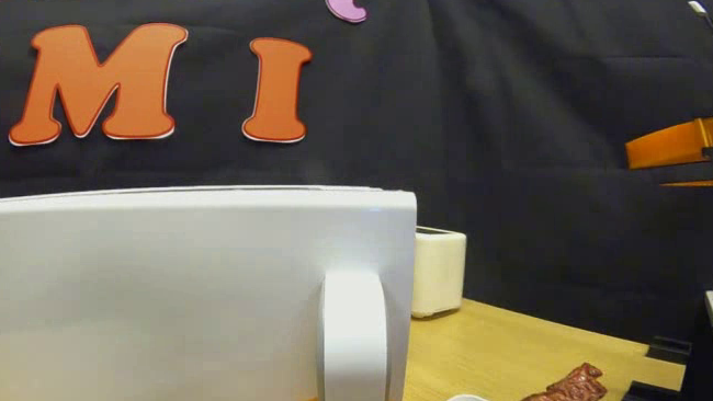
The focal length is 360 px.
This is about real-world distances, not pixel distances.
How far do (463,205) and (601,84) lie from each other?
662 mm

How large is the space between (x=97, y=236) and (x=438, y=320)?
0.581 meters

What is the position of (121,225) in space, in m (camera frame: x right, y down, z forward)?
(-0.095, 0.008, 0.119)

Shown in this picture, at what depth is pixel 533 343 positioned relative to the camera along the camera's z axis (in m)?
0.465

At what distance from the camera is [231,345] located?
121 mm

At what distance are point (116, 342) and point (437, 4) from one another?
1538 mm

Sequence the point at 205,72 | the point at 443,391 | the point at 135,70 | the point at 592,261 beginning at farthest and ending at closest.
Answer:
the point at 592,261 > the point at 205,72 > the point at 135,70 > the point at 443,391

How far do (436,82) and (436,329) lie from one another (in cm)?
95.3

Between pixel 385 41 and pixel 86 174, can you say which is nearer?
pixel 86 174

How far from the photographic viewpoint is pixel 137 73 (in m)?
0.619

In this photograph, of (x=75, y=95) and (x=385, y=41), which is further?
(x=385, y=41)

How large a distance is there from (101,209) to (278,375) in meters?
0.108

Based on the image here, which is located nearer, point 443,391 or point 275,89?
point 443,391

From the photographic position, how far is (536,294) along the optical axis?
0.927 meters

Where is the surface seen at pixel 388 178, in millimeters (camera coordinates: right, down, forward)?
(98, -79, 1064)

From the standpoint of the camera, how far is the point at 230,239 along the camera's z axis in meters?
0.125

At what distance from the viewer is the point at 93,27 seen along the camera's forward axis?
53.7cm

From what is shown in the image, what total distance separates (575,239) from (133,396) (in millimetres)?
1053

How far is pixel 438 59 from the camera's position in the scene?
117.0 cm

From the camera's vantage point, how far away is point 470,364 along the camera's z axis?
40.8 centimetres

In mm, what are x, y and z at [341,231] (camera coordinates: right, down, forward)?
(-6, 13, 131)

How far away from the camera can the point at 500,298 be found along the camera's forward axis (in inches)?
39.69

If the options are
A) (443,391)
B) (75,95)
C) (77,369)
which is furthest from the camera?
(75,95)
